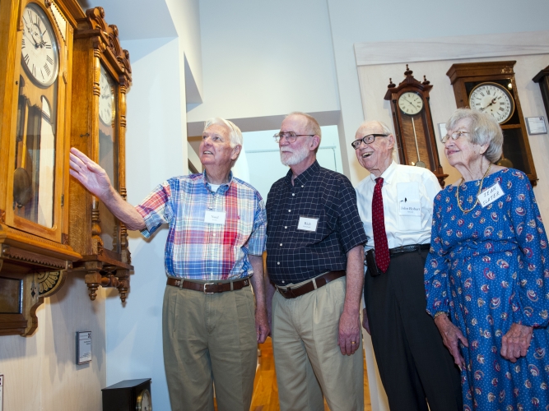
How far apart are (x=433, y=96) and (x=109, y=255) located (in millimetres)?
2711

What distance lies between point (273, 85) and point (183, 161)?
147 cm

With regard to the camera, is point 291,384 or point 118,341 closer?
point 291,384

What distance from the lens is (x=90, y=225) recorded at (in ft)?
6.25

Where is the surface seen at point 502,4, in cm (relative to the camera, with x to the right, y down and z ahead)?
(192, -169, 389)

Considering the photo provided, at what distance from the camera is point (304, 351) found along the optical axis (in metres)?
2.03

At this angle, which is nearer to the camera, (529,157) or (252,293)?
(252,293)

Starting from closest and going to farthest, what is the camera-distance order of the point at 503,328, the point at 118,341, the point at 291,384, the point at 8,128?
the point at 8,128
the point at 503,328
the point at 291,384
the point at 118,341

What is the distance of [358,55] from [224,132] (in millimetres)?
1945

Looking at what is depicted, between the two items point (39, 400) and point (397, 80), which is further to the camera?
point (397, 80)

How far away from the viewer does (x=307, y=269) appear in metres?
1.98

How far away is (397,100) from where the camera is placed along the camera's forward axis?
348 cm

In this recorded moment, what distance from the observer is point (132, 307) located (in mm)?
2538

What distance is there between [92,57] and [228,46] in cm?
213

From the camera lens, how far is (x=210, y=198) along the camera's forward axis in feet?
7.07

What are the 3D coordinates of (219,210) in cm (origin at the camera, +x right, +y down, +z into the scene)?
(-25, 2, 213)

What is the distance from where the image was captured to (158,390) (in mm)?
2443

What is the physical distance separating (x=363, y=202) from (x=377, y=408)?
161 centimetres

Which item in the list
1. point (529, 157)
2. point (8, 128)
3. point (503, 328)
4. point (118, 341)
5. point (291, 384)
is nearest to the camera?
point (8, 128)

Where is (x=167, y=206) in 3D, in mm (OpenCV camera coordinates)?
(-491, 6, 2119)

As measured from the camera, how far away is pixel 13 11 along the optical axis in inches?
51.5

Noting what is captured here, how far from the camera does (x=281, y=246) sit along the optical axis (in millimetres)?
2080

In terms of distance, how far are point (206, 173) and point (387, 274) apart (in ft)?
3.14
